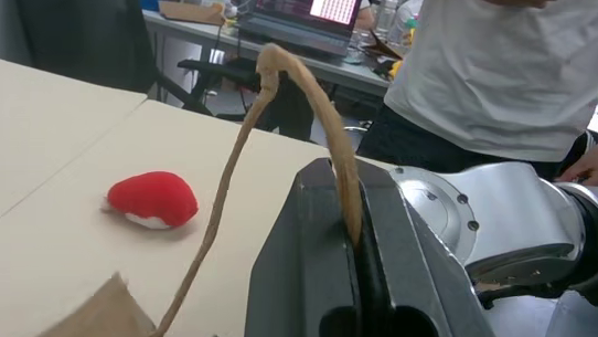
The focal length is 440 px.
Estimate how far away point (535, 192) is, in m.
0.231
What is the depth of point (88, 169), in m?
0.511
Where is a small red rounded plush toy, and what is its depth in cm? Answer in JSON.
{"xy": [157, 200], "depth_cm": 42.6}
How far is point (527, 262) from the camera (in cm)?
22.0
